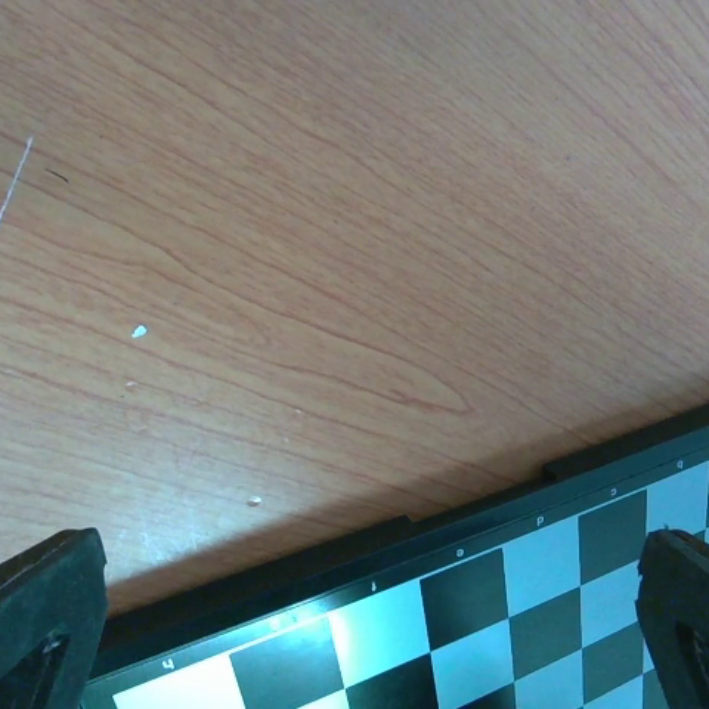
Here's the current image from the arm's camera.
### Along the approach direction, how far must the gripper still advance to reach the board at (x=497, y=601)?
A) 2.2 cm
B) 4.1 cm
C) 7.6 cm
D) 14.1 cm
C)

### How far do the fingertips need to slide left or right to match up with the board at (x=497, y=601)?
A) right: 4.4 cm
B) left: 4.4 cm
A)

